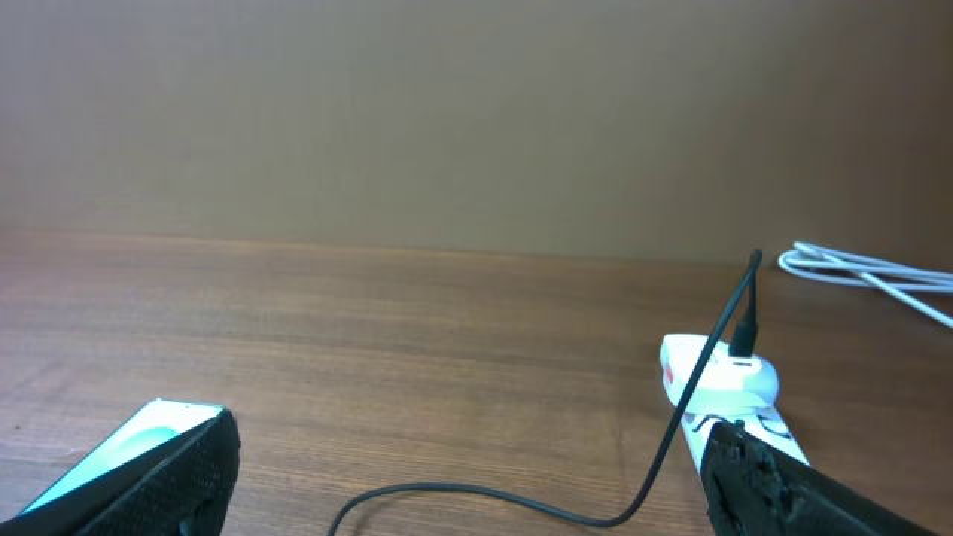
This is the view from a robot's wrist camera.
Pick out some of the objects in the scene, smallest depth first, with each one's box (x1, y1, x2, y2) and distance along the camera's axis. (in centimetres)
white plug adapter: [660, 334, 779, 417]; 32.0 cm
white cable: [779, 241, 953, 328]; 58.9 cm

